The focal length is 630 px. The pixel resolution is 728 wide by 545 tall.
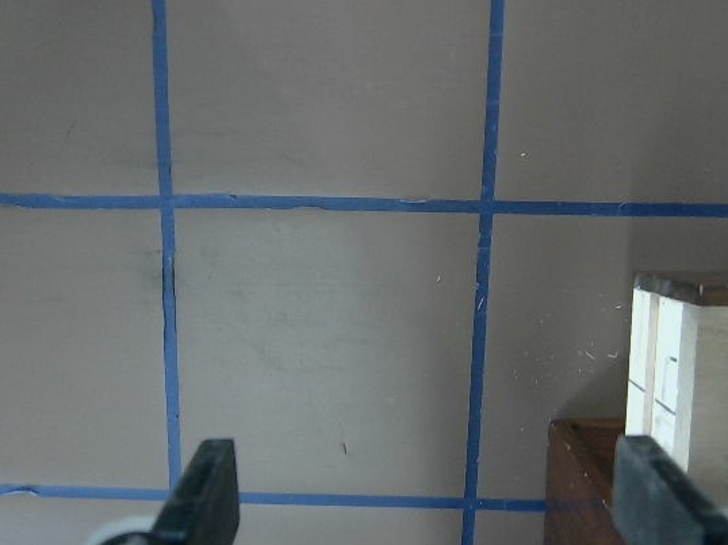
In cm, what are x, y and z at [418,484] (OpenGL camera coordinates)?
(4.3, -16.9, -49.7)

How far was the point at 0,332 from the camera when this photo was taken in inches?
19.42

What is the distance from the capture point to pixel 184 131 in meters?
0.465

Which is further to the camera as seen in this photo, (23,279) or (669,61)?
(23,279)

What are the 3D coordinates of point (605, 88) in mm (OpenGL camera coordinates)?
(172, 131, -449)

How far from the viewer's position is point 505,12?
0.444m

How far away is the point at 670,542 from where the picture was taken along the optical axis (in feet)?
0.369

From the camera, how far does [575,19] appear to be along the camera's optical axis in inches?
17.45

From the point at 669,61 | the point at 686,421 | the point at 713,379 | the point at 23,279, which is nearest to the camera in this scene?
the point at 686,421

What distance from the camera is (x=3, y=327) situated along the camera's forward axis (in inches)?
19.40

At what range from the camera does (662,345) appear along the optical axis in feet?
1.052

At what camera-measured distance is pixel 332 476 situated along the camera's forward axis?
0.499 m

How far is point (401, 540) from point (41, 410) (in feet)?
0.997

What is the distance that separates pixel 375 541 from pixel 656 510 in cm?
42.8

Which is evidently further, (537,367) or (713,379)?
(537,367)

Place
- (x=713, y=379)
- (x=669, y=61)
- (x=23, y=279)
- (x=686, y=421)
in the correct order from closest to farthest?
(x=686, y=421) → (x=713, y=379) → (x=669, y=61) → (x=23, y=279)

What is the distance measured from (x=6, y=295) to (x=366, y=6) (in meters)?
0.345

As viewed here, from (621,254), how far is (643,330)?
13.7cm

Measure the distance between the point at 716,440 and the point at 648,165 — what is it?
7.91 inches

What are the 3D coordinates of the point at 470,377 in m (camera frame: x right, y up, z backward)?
(0.082, -0.081, -0.483)

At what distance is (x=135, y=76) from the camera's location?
461 millimetres

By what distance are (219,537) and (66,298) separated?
1.348ft
